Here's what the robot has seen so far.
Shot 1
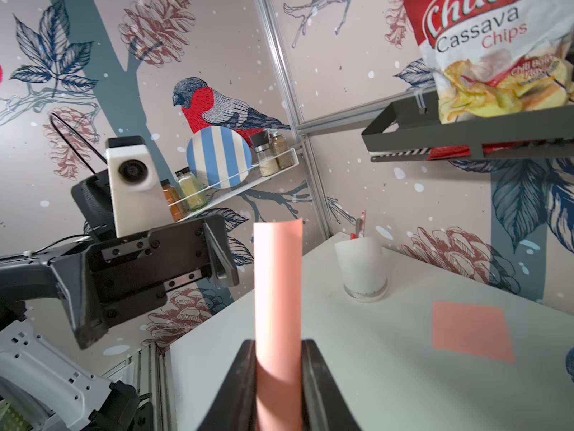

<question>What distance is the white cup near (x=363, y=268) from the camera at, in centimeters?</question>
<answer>59.3 centimeters</answer>
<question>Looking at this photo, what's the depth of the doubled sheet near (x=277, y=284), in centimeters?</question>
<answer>8.7 centimeters</answer>
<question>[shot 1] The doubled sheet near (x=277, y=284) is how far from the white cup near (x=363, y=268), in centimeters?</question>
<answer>54.8 centimeters</answer>
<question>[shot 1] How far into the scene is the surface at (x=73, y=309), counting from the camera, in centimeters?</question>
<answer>14.9 centimeters</answer>
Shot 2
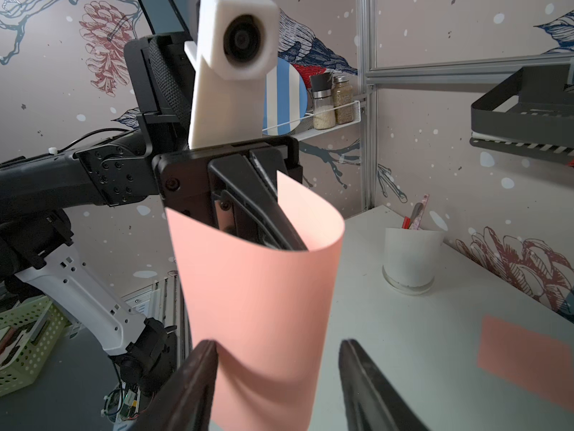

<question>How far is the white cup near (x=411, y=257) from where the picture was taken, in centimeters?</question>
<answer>53.0 centimeters</answer>
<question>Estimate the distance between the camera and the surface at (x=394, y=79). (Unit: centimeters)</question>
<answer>64.9 centimeters</answer>
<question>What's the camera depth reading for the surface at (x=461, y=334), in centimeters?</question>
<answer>49.7 centimeters</answer>
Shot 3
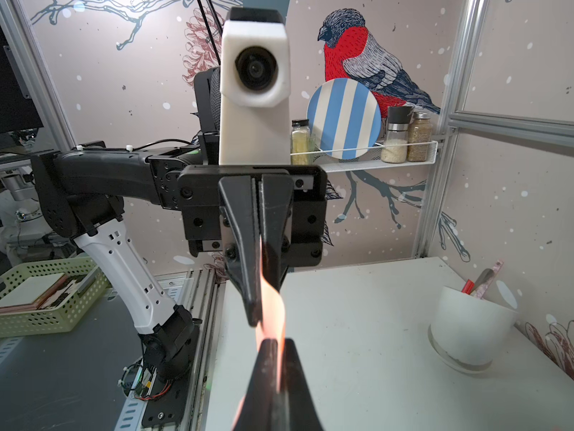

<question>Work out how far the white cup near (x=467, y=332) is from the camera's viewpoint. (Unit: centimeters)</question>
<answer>47.0 centimeters</answer>
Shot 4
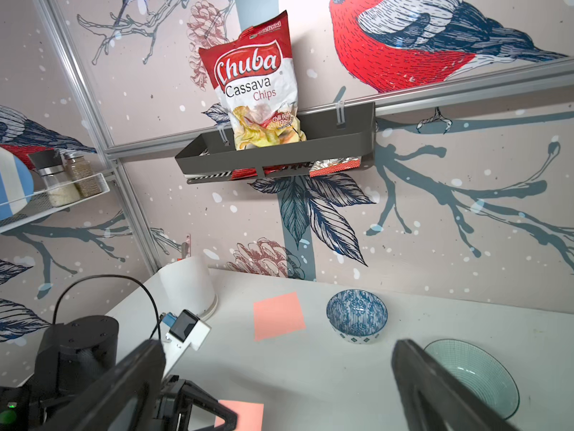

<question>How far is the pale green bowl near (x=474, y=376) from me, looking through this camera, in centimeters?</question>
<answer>39.0 centimeters</answer>
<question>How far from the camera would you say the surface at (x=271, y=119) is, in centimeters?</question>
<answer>45.9 centimeters</answer>
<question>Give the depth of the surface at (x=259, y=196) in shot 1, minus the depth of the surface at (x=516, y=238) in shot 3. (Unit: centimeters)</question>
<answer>28.6 centimeters</answer>
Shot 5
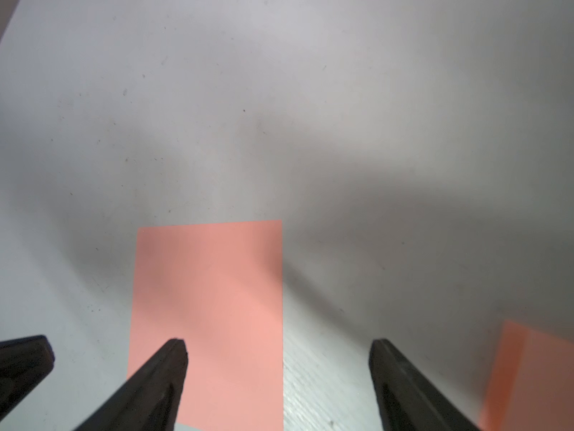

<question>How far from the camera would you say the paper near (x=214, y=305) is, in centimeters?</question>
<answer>15.3 centimeters</answer>
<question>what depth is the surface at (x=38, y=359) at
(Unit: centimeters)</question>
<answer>10.5 centimeters</answer>
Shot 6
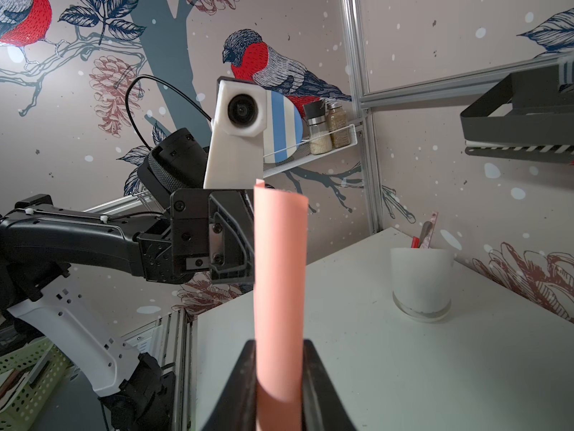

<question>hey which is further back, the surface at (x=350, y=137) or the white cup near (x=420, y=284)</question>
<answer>the surface at (x=350, y=137)</answer>
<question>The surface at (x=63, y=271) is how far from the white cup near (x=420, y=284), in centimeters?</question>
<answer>62.2 centimeters</answer>
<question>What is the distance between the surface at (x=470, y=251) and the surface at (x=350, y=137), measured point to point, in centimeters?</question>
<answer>40.9 centimeters</answer>
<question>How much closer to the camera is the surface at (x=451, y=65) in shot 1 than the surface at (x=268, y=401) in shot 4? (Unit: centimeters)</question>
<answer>7.1 centimeters</answer>
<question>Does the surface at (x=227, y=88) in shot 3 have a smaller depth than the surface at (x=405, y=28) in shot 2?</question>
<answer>yes</answer>
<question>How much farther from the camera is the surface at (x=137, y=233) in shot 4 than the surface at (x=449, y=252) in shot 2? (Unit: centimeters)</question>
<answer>19.1 centimeters</answer>
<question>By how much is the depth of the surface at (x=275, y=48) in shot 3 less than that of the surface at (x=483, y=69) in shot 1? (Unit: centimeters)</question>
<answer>22.6 centimeters</answer>
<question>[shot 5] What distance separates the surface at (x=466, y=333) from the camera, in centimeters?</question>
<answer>11.3 centimeters</answer>
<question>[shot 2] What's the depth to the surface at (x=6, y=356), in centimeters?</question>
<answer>58.9 centimeters</answer>
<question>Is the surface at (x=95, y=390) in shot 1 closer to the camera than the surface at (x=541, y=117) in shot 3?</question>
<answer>yes</answer>
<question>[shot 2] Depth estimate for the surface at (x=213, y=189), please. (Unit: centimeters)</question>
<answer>14.4 centimeters</answer>
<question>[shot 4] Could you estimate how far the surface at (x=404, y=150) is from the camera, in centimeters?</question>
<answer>52.8 centimeters</answer>
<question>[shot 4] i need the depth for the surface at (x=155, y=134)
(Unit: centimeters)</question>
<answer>69.9 centimeters</answer>
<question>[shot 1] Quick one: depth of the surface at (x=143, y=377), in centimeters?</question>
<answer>64.4 centimeters</answer>
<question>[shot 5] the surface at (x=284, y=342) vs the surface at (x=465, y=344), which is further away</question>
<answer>the surface at (x=284, y=342)</answer>
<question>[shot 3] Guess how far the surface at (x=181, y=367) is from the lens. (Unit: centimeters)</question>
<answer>49.2 centimeters</answer>
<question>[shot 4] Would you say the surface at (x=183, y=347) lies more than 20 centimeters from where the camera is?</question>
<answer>yes</answer>
